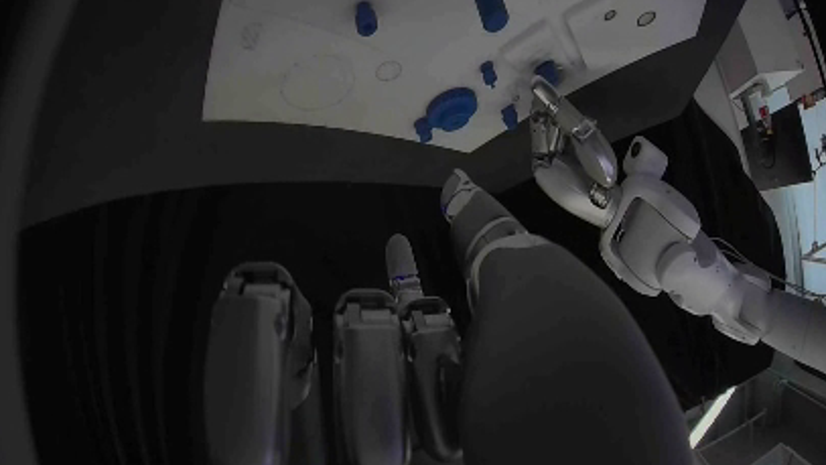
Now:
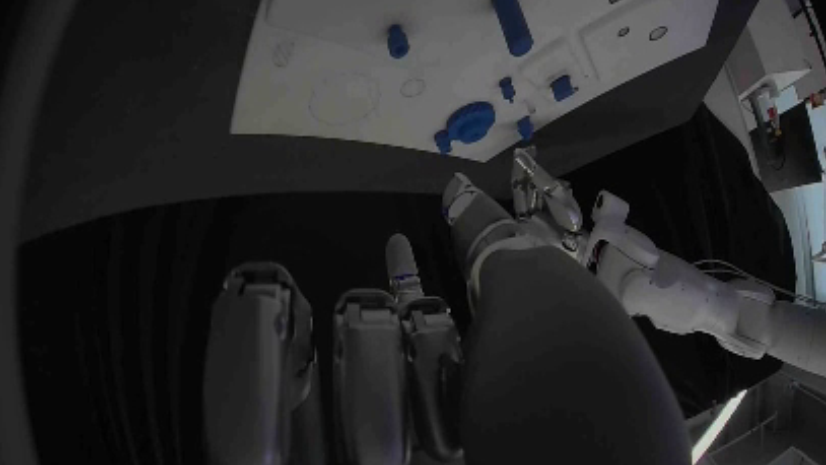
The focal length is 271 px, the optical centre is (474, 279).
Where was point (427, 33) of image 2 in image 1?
[400, 12]
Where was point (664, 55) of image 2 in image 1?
[653, 44]
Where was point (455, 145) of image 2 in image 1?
[436, 133]
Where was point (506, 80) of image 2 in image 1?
[487, 64]
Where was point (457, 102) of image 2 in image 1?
[437, 87]
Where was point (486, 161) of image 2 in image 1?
[470, 151]
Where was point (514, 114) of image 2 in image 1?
[497, 102]
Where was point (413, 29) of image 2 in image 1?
[384, 7]
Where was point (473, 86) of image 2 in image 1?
[452, 70]
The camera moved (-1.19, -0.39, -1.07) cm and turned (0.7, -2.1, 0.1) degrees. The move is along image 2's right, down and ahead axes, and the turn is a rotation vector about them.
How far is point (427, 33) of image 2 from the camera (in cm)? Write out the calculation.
Same point in image 1: (400, 12)
Lens distortion: too large to triangulate
Depth ≈ 15.2 cm
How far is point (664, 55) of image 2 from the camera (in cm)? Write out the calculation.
Same point in image 1: (653, 44)
Lens distortion: too large to triangulate
Depth ≈ 25.4 cm
